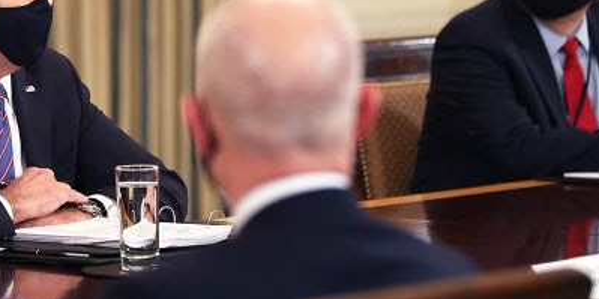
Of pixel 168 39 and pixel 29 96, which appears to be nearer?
pixel 29 96

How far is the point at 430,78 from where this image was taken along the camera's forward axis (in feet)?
26.9

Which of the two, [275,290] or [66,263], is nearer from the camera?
[275,290]

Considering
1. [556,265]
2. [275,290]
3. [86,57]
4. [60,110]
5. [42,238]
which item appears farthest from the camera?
[86,57]

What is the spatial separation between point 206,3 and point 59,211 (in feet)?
15.3

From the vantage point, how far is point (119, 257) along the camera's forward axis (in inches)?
196

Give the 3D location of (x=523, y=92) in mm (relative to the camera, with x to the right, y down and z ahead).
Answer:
(587, -150, 7839)

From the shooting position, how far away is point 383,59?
7.95 m

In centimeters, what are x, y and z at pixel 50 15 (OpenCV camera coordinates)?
(-52, -28, 619)

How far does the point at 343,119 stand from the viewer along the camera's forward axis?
253 centimetres

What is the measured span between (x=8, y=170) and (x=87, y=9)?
385cm

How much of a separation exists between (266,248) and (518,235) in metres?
2.98

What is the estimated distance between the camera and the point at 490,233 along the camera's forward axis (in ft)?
17.9

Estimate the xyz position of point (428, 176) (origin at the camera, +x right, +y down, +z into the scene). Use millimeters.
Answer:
(330, 69, 7632)

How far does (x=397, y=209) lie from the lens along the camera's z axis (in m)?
6.12

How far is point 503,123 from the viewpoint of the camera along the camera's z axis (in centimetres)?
765

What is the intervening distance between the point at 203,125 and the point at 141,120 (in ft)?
25.3

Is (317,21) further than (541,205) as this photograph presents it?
No

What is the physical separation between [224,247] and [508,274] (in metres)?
0.25

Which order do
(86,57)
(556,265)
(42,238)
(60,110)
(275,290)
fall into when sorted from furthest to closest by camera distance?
(86,57) → (60,110) → (42,238) → (556,265) → (275,290)

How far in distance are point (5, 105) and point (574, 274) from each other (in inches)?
147

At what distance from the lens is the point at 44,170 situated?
575 centimetres

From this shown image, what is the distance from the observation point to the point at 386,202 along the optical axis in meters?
6.34
